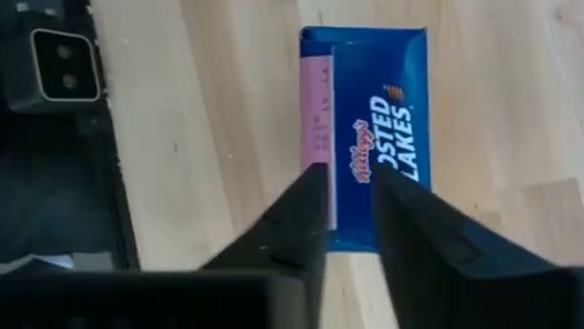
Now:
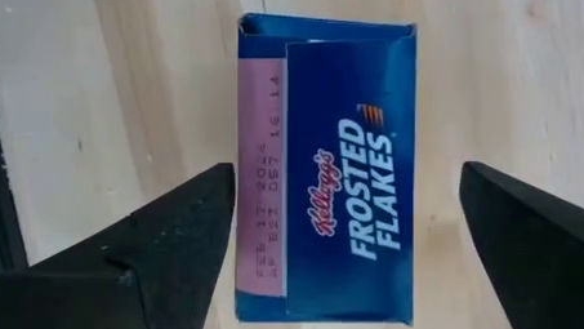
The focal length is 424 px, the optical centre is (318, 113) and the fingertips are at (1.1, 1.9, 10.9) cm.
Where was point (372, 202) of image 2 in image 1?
[397, 157]
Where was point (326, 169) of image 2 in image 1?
[363, 133]
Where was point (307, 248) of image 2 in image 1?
[350, 192]
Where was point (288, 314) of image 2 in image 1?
[337, 242]
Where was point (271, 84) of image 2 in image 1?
[322, 74]
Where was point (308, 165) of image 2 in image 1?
[350, 131]
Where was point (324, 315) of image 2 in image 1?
[363, 243]
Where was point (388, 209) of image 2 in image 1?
[409, 163]
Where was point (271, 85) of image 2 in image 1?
[322, 75]
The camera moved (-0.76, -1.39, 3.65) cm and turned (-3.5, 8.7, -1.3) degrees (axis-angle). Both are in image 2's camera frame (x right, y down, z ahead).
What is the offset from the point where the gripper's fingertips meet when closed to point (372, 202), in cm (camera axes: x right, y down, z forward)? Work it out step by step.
In image 1: (397, 157)
Lens distortion: small
With the camera's turn undone = (397, 157) rotated by (3.5, -8.7, 1.3) degrees = (331, 131)
Shift in y = 131 − 202 = -71 px
Pixels from centre = 131 − 113 = 18 px
Depth = (focal length × move down − pixels from centre × move ahead) / shift = (424 × (-1.39) − 18 × 3.65) / (-71) = (-589.36 − 65.7) / (-71) = -655.06 / (-71) = 9.2 cm
Right of the camera = (x − centre x) × depth / focal length = (372 − 318) × 9.2 / 424 = 1.2 cm
Down from the camera = (y − centre y) × depth / focal length = (202 − 113) × 9.2 / 424 = 1.9 cm
From the fingertips = (right, down, depth) − fingertips = (1.2, 1.9, 9.2) − (1.1, 1.9, 10.9) = (0.1, 0.0, -1.7) cm
Would the fingertips close on that exact spot? yes
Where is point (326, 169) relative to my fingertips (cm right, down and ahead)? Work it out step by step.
In image 1: (363, 133)
Lens distortion: small
With the camera's turn undone = (363, 133) rotated by (3.5, -8.7, 1.3) degrees = (298, 107)
Shift in y = 107 − 169 = -62 px
Pixels from centre = 107 − 113 = -6 px
Depth = (focal length × move down − pixels from centre × move ahead) / shift = (424 × (-1.39) − (-6) × 3.65) / (-62) = (-589.36 − (-21.9)) / (-62) = -567.46 / (-62) = 9.2 cm
Right of the camera = (x − centre x) × depth / focal length = (326 − 318) × 9.2 / 424 = 0.2 cm
Down from the camera = (y − centre y) × depth / focal length = (169 − 113) × 9.2 / 424 = 1.2 cm
From the fingertips = (right, down, depth) − fingertips = (0.2, 1.2, 9.2) − (1.1, 1.9, 10.9) = (-0.9, -0.7, -1.7) cm
Would the fingertips close on that exact spot? maybe
